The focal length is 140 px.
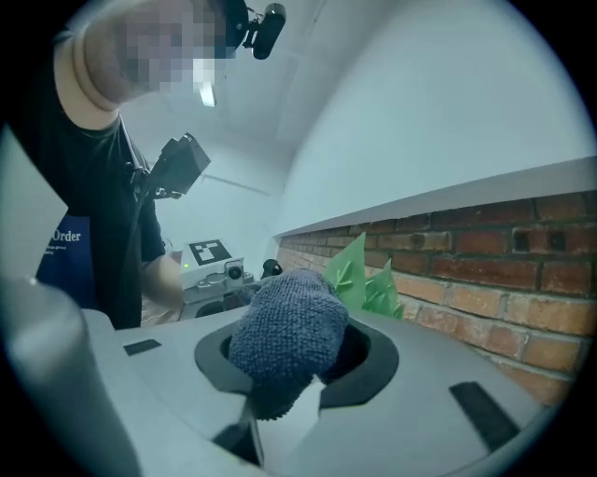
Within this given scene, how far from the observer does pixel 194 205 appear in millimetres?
2164

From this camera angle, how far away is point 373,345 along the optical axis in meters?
0.055

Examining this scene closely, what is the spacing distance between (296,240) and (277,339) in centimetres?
144.4

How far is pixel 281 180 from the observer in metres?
2.528

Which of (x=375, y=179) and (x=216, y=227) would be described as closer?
(x=375, y=179)

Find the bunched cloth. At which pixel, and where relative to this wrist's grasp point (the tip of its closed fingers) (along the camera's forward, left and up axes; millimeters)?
[284, 330], offset (-44, -1, 6)

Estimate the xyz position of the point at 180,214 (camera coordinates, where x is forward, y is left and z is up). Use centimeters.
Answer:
(209.2, 207.0, 38.3)

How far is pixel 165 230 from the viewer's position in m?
2.008

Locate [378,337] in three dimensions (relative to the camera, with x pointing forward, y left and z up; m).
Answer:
(0.060, -0.044, -0.055)

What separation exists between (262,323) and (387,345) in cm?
6.5

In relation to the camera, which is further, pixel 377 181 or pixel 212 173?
pixel 212 173

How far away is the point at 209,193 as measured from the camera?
2.231 m

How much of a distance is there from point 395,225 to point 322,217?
310 millimetres

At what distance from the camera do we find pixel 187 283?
0.154m

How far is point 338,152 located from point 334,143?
13.8cm

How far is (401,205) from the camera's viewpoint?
0.278 m

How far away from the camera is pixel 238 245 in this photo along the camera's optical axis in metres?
2.335

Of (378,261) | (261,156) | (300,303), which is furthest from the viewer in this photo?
(261,156)
